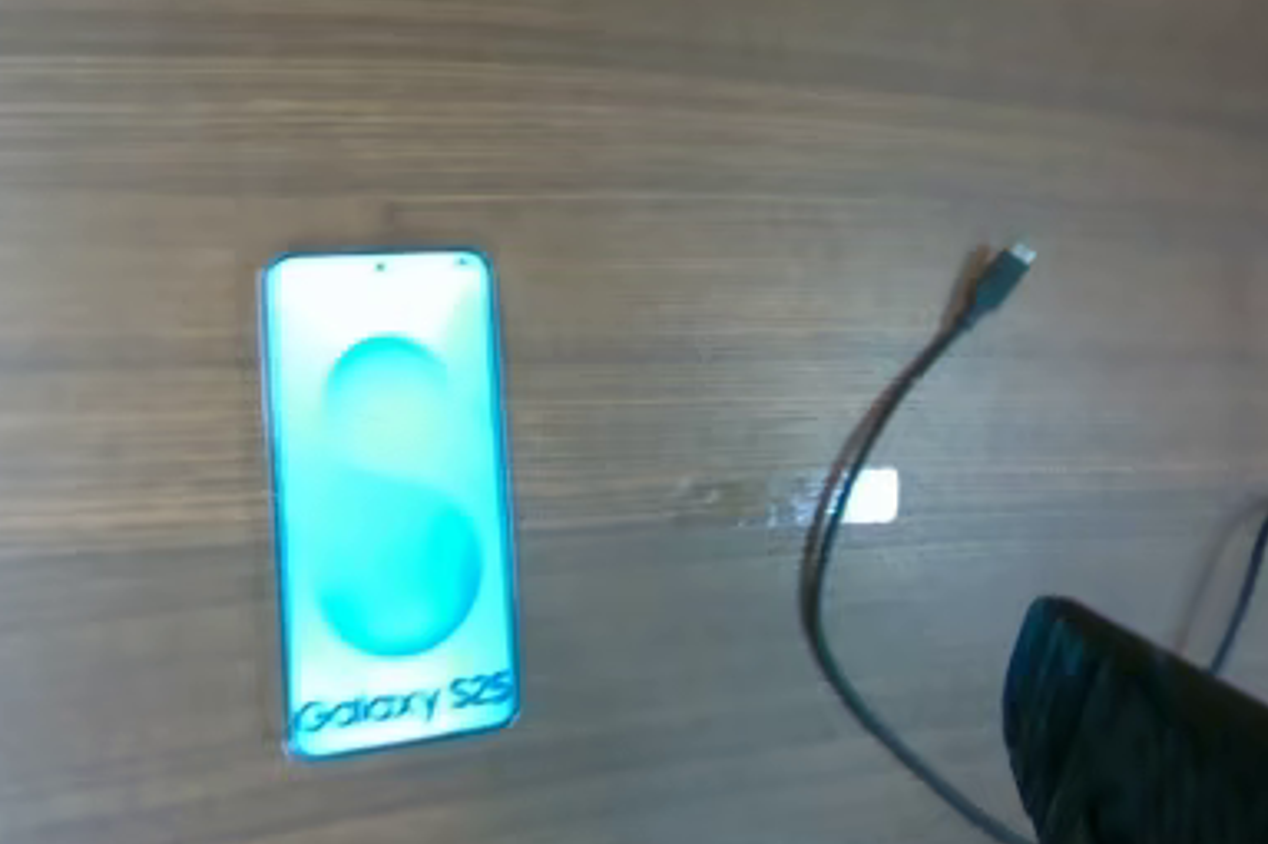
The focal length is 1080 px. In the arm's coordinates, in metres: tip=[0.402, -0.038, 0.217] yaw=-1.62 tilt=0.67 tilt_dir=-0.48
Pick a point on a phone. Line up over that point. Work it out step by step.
Phone: at (385, 402)
Where the gripper would land: (248, 489)
Offset right in the image ~ 0.039 m
Offset up in the image ~ 0.026 m
Image right, in the arm's axes = (cos(yaw), sin(yaw)) = (cos(-1.62), sin(-1.62)) = (-0.049, -0.999)
Image up, in the arm's axes = (-sin(yaw), cos(yaw)) = (0.999, -0.049)
Move = offset right * image right + offset up * image up = 0.039 * (-0.049, -0.999) + 0.026 * (0.999, -0.049) = (0.024, -0.040) m
Target = tip + move = (0.402, -0.038) + (0.024, -0.040) = (0.426, -0.078) m
Distance to move = sqrt(0.024**2 + (-0.040)**2) = 0.047 m
Lined up to begin with (within 0.02 m)? 0.047 >= 0.02, so no
